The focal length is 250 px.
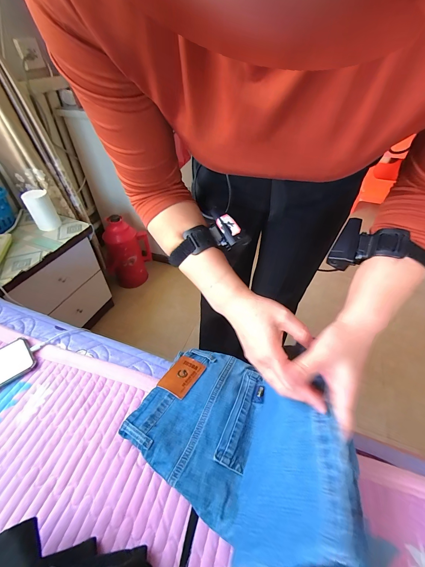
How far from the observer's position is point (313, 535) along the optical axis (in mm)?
213

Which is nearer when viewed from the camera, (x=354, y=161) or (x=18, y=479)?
(x=354, y=161)

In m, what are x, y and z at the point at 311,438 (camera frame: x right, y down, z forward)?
(0.105, 0.164, 0.267)

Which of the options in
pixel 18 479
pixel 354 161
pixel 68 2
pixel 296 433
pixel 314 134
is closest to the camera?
pixel 68 2

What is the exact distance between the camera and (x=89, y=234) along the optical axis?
940mm

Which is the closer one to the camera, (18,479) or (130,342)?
(18,479)

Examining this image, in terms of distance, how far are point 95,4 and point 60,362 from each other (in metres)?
0.481

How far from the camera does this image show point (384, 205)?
330 millimetres

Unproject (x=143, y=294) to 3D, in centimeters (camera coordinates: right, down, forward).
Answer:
(-35.1, 5.7, 128.3)

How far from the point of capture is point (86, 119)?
45.92 inches

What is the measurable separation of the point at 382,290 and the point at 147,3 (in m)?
0.330

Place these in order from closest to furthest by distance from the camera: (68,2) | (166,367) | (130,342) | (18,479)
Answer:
1. (68,2)
2. (18,479)
3. (166,367)
4. (130,342)

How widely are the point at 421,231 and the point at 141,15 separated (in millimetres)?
336

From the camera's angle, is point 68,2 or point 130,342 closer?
point 68,2

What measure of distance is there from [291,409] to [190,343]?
0.828 m

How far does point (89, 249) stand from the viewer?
37.35 inches

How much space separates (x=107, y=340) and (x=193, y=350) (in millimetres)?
182

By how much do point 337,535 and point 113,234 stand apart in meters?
1.157

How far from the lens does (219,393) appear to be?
0.406 m

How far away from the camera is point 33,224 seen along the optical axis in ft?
3.129

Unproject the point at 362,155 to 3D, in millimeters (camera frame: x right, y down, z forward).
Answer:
(141, -120, 240)

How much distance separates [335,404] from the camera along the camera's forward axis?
0.267m

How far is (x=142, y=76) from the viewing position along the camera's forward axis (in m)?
0.212
